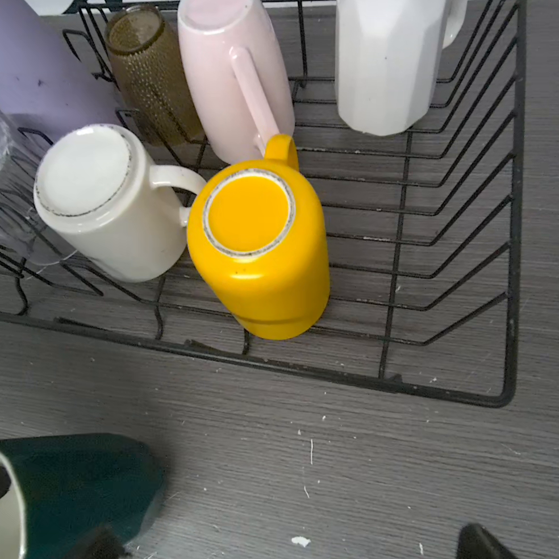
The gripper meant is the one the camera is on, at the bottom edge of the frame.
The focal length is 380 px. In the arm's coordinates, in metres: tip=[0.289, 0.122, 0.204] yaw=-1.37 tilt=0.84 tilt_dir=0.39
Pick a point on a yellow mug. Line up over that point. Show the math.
Yellow mug: pixel (263, 263)
Spot straight below the gripper: (340, 498)
Error right in the picture ≈ -0.025 m
Error up in the picture ≈ 0.111 m
Picture right, in the arm's axes = (cos(yaw), sin(yaw)) = (cos(-1.37), sin(-1.37)) = (0.199, -0.980)
Picture up, in the arm's axes = (-sin(yaw), cos(yaw)) = (0.980, 0.199)
Move = error right * picture right + error up * picture up = -0.025 * (0.199, -0.980) + 0.111 * (0.980, 0.199) = (0.104, 0.047) m
Goal = tip + move = (0.289, 0.122) + (0.104, 0.047) = (0.393, 0.169) m
Length of the move = sqrt(0.104^2 + 0.047^2) = 0.114 m
Lined up already (within 0.02 m)? 0.114 >= 0.02, so no
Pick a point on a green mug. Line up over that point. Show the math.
Green mug: pixel (86, 482)
Spot straight below the gripper: (340, 498)
Error right in the picture ≈ -0.143 m
Error up in the picture ≈ 0.012 m
Picture right, in the arm's axes = (cos(yaw), sin(yaw)) = (cos(-1.37), sin(-1.37)) = (0.199, -0.980)
Picture up, in the arm's axes = (-sin(yaw), cos(yaw)) = (0.980, 0.199)
Move = error right * picture right + error up * picture up = -0.143 * (0.199, -0.980) + 0.012 * (0.980, 0.199) = (-0.017, 0.143) m
Goal = tip + move = (0.289, 0.122) + (-0.017, 0.143) = (0.272, 0.265) m
Length of the move = sqrt((-0.017)^2 + 0.143^2) = 0.144 m
Lined up already (within 0.02 m)? 0.144 >= 0.02, so no
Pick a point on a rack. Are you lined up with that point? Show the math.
Rack: pixel (513, 217)
Spot straight below the gripper: (340, 498)
Error right in the picture ≈ 0.101 m
Error up in the picture ≈ 0.127 m
Picture right, in the arm's axes = (cos(yaw), sin(yaw)) = (cos(-1.37), sin(-1.37)) = (0.199, -0.980)
Picture up, in the arm's axes = (-sin(yaw), cos(yaw)) = (0.980, 0.199)
Move = error right * picture right + error up * picture up = 0.101 * (0.199, -0.980) + 0.127 * (0.980, 0.199) = (0.145, -0.074) m
Goal = tip + move = (0.289, 0.122) + (0.145, -0.074) = (0.434, 0.048) m
Length of the move = sqrt(0.145^2 + (-0.074)^2) = 0.163 m
Lined up (within 0.02 m)? 0.163 >= 0.02, so no
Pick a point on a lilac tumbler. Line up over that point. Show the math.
Lilac tumbler: pixel (15, 58)
Spot straight below the gripper: (340, 498)
Error right in the picture ≈ -0.211 m
Error up in the picture ≈ 0.284 m
Picture right, in the arm's axes = (cos(yaw), sin(yaw)) = (cos(-1.37), sin(-1.37)) = (0.199, -0.980)
Picture up, in the arm's axes = (-sin(yaw), cos(yaw)) = (0.980, 0.199)
Move = error right * picture right + error up * picture up = -0.211 * (0.199, -0.980) + 0.284 * (0.980, 0.199) = (0.236, 0.263) m
Goal = tip + move = (0.289, 0.122) + (0.236, 0.263) = (0.525, 0.385) m
Length of the move = sqrt(0.236^2 + 0.263^2) = 0.353 m
Lined up already (within 0.02 m)? 0.353 >= 0.02, so no
